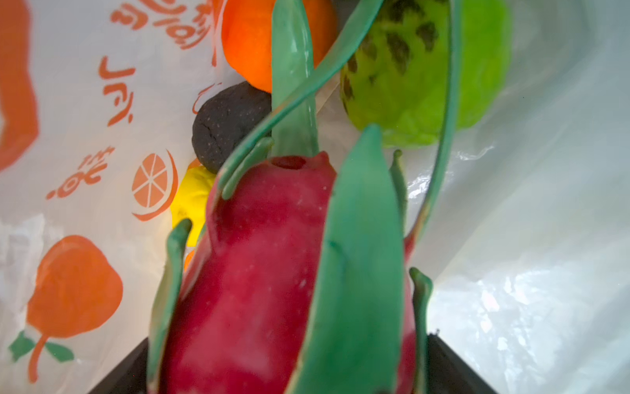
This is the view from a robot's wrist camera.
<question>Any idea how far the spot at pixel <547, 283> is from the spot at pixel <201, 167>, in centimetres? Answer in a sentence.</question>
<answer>A string stretched from the spot at pixel <547, 283> to the spot at pixel <201, 167> would measure 25.8 cm.</answer>
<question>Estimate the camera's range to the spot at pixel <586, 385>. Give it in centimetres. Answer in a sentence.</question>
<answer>The spot at pixel <586, 385> has a depth from the camera of 18.3 cm.</answer>
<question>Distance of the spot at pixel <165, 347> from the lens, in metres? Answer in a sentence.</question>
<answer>Relative to the camera, the spot at pixel <165, 347> sits at a depth of 0.071 m.</answer>
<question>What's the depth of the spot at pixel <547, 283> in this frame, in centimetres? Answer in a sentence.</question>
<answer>Along the camera's viewing axis, the spot at pixel <547, 283> is 17.7 cm out.</answer>
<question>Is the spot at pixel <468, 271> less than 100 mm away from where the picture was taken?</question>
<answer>no</answer>
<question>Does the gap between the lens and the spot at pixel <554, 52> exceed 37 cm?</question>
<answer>no</answer>
